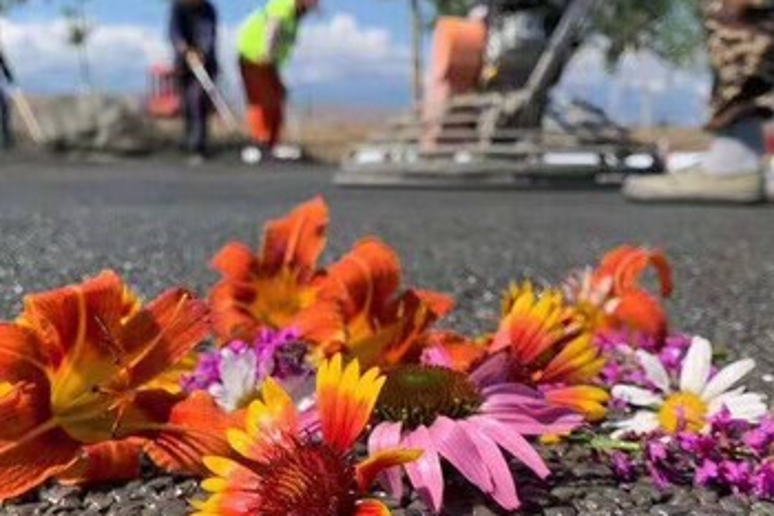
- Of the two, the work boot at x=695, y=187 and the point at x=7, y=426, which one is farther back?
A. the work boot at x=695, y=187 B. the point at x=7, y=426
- A. the work boot at x=695, y=187
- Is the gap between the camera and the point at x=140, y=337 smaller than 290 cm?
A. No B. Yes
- B. Yes
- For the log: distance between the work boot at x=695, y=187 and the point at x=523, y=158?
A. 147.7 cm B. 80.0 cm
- A. 147.7 cm
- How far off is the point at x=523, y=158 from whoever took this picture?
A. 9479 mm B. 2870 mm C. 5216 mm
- C. 5216 mm
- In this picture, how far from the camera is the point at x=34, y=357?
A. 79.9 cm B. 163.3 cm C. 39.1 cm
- B. 163.3 cm
